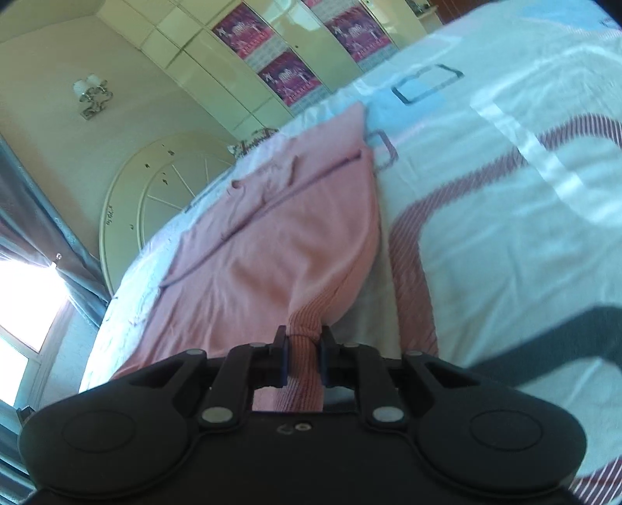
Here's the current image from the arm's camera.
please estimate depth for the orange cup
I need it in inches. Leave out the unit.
No orange cup visible
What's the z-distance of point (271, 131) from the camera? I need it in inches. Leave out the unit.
76.0
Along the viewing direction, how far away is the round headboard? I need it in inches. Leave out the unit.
62.6
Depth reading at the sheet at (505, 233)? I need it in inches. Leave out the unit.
6.5
